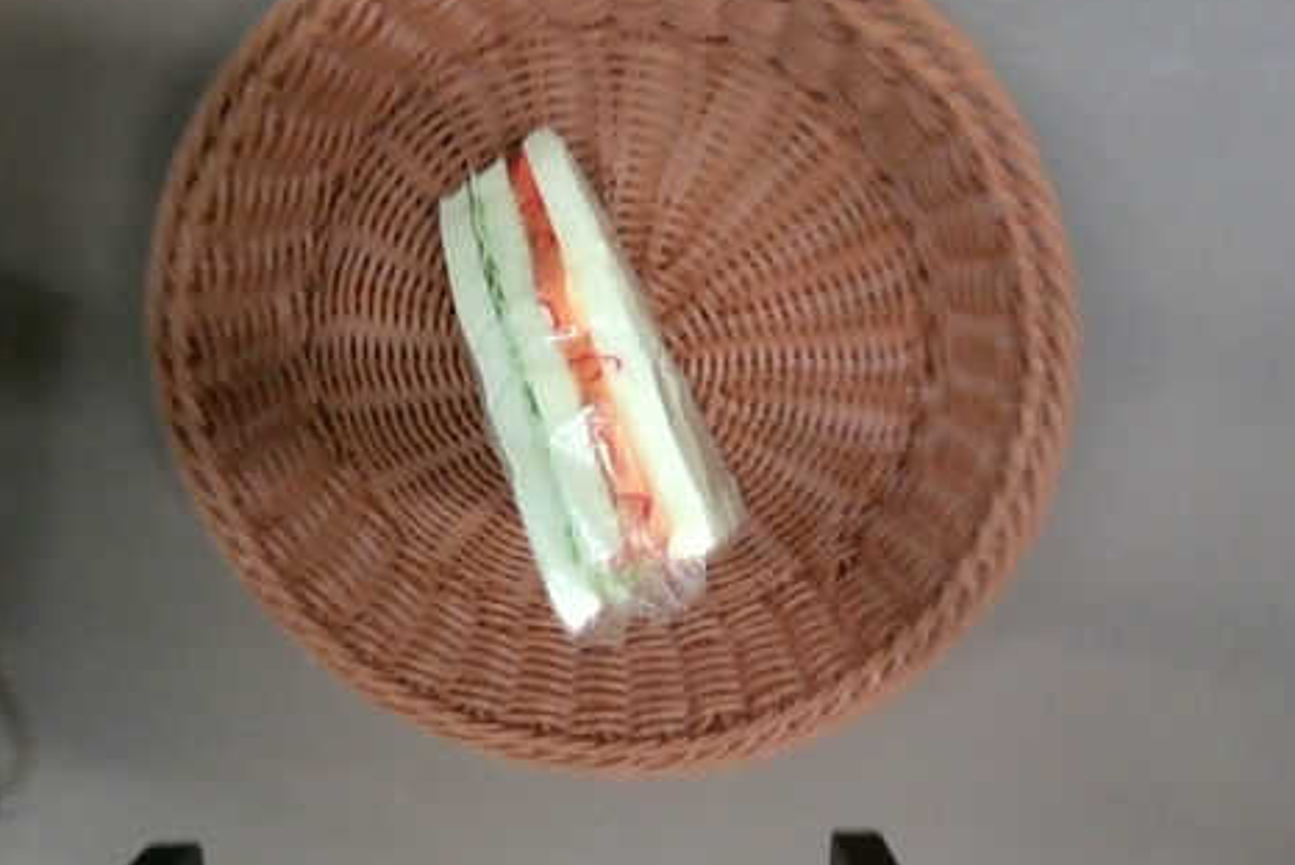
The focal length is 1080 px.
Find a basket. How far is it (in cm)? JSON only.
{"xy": [940, 198], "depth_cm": 33.8}
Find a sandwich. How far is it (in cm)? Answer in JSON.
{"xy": [579, 407], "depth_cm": 29.1}
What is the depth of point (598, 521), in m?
0.280
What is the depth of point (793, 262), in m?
0.371
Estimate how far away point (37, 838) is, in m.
0.489
